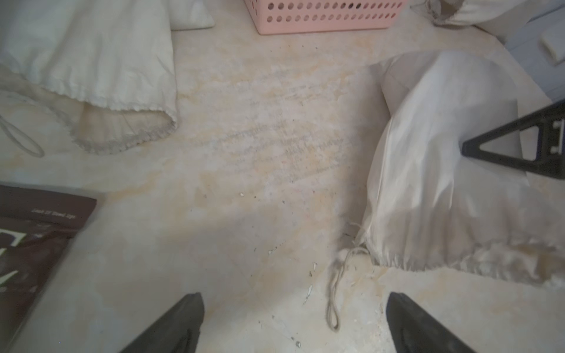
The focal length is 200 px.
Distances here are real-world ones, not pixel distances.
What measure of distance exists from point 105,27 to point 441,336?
304 mm

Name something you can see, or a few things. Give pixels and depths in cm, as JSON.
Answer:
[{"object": "drawstring", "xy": [334, 290], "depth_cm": 19.2}]

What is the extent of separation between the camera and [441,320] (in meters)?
0.206

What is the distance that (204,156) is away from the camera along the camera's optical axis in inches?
8.29

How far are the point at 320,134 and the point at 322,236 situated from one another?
4.76 inches

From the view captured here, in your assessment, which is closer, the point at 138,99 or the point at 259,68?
the point at 138,99

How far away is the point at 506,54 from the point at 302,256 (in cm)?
64.7

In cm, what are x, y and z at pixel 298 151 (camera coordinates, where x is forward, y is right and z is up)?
(23.9, 1.2, 4.0)

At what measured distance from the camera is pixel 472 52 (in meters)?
0.418

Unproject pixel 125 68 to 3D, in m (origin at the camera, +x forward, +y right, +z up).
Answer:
(0.188, -0.156, 0.107)

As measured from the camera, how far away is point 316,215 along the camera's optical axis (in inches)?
8.46

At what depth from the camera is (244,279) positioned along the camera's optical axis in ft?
0.588

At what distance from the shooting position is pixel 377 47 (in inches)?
13.68

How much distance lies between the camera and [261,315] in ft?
0.565

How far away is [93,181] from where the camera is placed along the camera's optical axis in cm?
17.9

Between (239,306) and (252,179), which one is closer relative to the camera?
(239,306)

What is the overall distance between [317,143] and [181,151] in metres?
0.156
